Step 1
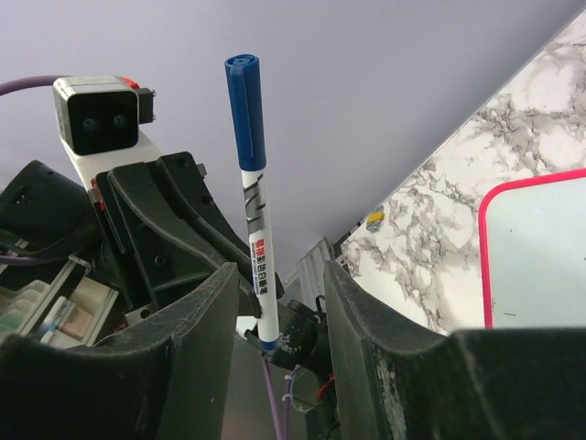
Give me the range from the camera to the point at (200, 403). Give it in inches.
From the lens, the point at (200, 403) is about 3.5 inches away.
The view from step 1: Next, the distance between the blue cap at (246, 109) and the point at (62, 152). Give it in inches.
The point at (62, 152) lies at a distance from the blue cap at (246, 109) of about 25.8 inches.
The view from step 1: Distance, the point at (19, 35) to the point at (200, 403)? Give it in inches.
The distance of the point at (19, 35) from the point at (200, 403) is about 27.3 inches.
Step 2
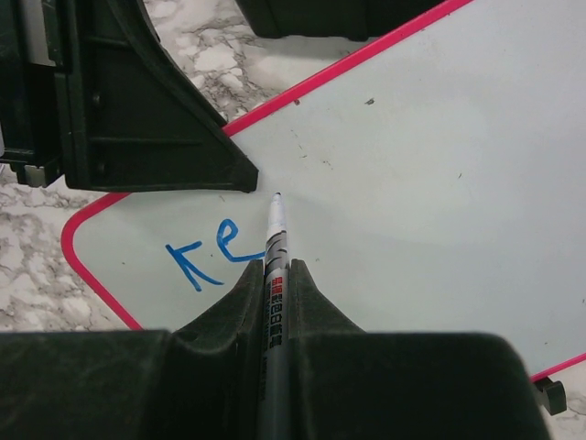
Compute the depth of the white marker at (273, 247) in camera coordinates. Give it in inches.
The distance between the lens and the white marker at (273, 247) is 5.7 inches.
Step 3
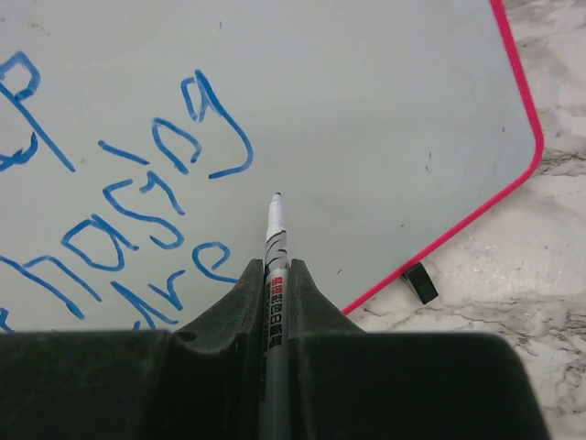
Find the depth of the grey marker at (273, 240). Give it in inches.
The grey marker at (273, 240) sits 6.0 inches from the camera.
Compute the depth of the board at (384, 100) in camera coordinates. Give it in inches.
The depth at the board at (384, 100) is 8.3 inches.
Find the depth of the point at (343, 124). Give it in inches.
Measured from the camera, the point at (343, 124) is 8.3 inches away.
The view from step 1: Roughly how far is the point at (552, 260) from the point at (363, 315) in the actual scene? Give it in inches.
In the real scene, the point at (552, 260) and the point at (363, 315) are separated by 8.6 inches, point to point.
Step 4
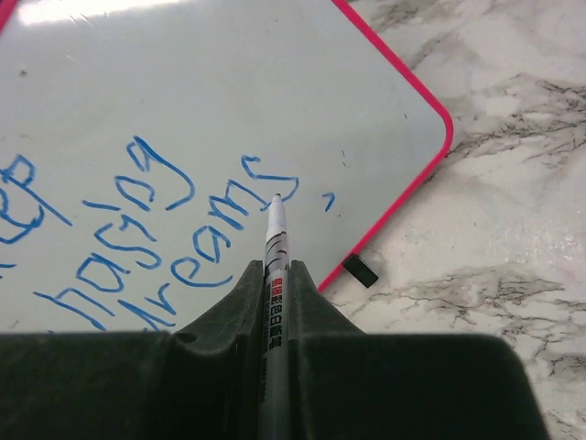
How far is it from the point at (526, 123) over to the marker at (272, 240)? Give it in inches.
The distance separating the point at (526, 123) and the marker at (272, 240) is roughly 9.3 inches.
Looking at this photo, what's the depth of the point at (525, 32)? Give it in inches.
From where the picture was taken, the point at (525, 32) is about 11.2 inches away.
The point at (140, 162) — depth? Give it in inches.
In this image, the depth of the point at (140, 162) is roughly 11.1 inches.
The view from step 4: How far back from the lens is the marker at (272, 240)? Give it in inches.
Measured from the camera, the marker at (272, 240) is 6.1 inches away.
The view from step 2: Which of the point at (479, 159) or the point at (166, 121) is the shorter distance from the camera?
Comparing how far the point at (479, 159) and the point at (166, 121) are from the camera, the nearer is the point at (166, 121).
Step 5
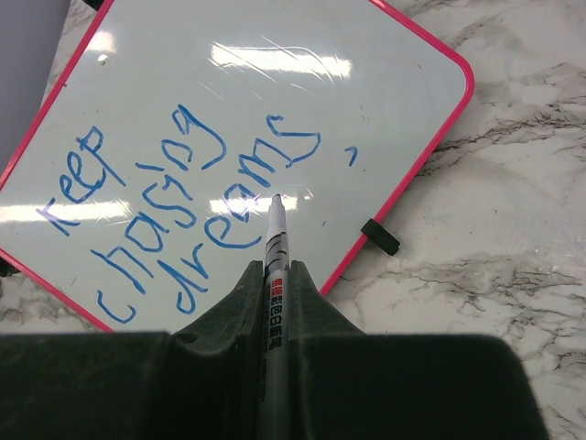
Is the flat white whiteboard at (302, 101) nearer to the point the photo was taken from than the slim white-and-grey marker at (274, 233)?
no
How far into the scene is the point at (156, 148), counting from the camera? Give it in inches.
The range from the camera to the point at (156, 148) is 11.4 inches.
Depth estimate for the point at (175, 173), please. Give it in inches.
The distance from the camera to the point at (175, 173) is 11.5 inches.
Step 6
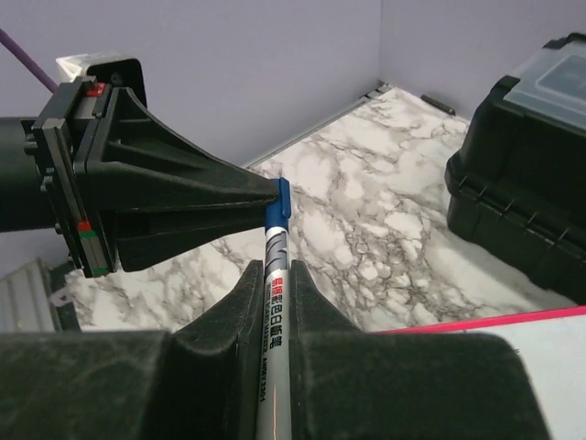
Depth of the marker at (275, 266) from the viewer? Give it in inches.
Measured from the camera, the marker at (275, 266) is 5.4 inches away.
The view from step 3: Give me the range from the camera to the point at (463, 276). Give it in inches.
The picture puts the point at (463, 276) at a depth of 10.4 inches.
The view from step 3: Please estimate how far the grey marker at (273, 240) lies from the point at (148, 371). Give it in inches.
Between the grey marker at (273, 240) and the point at (148, 371), the distance is 4.7 inches.
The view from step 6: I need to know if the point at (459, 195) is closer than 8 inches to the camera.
no
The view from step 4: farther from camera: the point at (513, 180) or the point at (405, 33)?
Of the two, the point at (513, 180) and the point at (405, 33), the farther is the point at (405, 33).
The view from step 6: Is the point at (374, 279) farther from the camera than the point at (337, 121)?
no
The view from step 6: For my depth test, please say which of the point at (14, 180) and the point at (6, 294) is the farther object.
Of the point at (14, 180) and the point at (6, 294), the one sitting further away is the point at (6, 294).
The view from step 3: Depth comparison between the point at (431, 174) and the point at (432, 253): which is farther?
Of the two, the point at (431, 174) and the point at (432, 253), the farther is the point at (432, 253).
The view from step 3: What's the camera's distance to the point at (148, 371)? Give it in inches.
The range from the camera to the point at (148, 371) is 1.2 inches.
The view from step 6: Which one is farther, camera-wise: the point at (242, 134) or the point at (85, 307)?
Of the point at (242, 134) and the point at (85, 307), the one farther from the camera is the point at (242, 134).
